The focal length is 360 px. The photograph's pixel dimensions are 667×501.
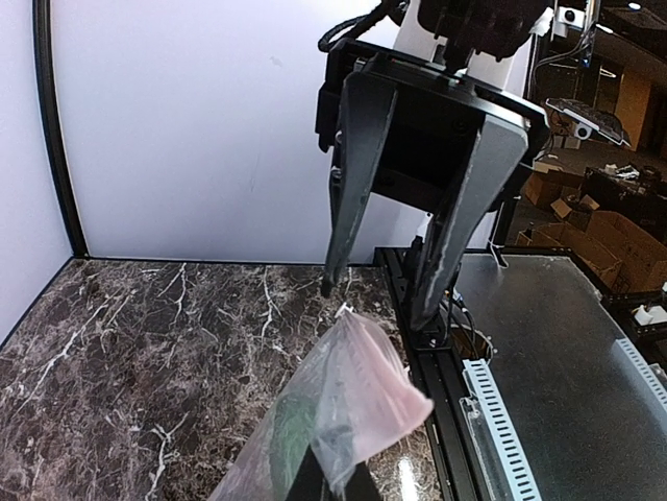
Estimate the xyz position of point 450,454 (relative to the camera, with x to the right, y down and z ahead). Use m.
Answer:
(0.034, 0.054, 0.081)

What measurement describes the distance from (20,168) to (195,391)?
56.8cm

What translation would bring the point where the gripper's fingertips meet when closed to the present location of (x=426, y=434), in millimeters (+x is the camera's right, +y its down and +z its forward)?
(129, 180, 313)

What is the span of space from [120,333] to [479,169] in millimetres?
588

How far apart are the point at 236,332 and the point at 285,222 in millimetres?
281

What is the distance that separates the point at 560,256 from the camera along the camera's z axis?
81.2cm

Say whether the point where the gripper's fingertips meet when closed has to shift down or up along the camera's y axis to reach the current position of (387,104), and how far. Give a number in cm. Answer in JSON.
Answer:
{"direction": "up", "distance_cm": 10.8}

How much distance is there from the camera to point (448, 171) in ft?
0.508

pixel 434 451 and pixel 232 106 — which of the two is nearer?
pixel 434 451

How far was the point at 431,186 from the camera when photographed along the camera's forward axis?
6.36 inches

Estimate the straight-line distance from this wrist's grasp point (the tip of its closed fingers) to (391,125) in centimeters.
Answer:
12.2

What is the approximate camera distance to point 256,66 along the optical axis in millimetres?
588

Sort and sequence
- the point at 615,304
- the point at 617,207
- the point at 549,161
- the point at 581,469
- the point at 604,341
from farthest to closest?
1. the point at 549,161
2. the point at 617,207
3. the point at 615,304
4. the point at 604,341
5. the point at 581,469

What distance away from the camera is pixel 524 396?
0.450 metres

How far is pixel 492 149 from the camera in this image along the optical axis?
0.385ft

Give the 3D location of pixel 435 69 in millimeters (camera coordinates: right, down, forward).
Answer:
(50, -83, 143)

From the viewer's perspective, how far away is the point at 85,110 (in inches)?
23.63

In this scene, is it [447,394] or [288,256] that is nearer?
[447,394]

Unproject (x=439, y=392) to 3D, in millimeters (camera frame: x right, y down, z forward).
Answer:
(162, 199, 461)

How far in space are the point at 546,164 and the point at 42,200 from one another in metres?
3.928

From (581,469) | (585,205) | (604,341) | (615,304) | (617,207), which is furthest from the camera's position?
(585,205)

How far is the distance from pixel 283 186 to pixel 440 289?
0.628 m

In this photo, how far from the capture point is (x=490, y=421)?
41.5 centimetres

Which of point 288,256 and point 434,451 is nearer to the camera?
point 434,451

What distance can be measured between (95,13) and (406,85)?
740 millimetres

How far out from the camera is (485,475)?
61 millimetres

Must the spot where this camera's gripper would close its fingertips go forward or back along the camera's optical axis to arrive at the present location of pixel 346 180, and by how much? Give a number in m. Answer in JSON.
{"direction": "forward", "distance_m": 0.024}
